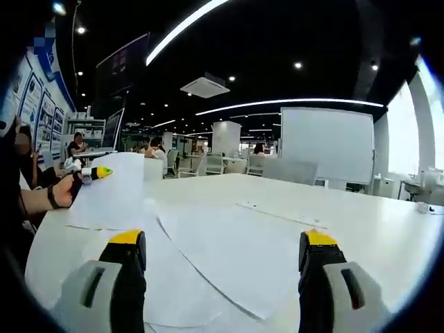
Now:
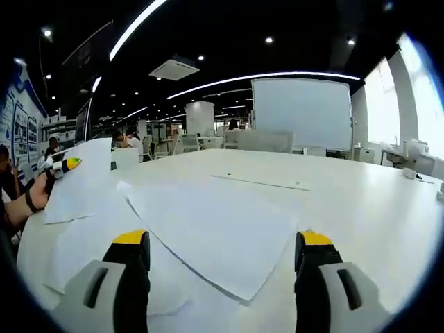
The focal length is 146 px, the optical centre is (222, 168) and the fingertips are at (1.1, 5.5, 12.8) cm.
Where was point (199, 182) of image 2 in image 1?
[225, 210]
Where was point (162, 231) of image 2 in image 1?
[192, 253]
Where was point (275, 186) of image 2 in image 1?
[296, 222]
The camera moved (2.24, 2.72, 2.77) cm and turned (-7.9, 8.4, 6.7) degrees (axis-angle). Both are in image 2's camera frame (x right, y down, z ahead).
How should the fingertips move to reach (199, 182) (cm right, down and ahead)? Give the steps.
Same point in image 1: (225, 210)
Lens distortion: small
Without the rotation = (225, 210) rotated by (7.9, -8.4, -6.7) degrees = (207, 190)
Parallax in x = 207 - 199 = 8 px, too small to triangulate
Depth by eye ~ 37.8 cm
Right of the camera = (x - centre x) * depth / focal length = (199 - 222) * 37.8 / 146 = -6.0 cm
Down from the camera = (y - centre y) * depth / focal length = (182 - 168) * 37.8 / 146 = 3.6 cm
Offset = (right, down, depth) - fingertips = (-6.0, 3.6, 37.8) - (1.1, 5.5, 12.8) = (-7.1, -1.9, 25.0) cm
Would closing now pinch that exact spot? no
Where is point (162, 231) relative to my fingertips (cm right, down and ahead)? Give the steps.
Same point in image 1: (192, 253)
Lens distortion: too large to triangulate
Depth by eye ~ 17.6 cm
Right of the camera ~ -8.2 cm
Down from the camera ~ 8.7 cm
Offset = (right, down, depth) - fingertips = (-8.2, 8.7, 17.6) - (1.1, 5.5, 12.8) = (-9.3, 3.2, 4.8) cm
Would closing now pinch that exact spot? no
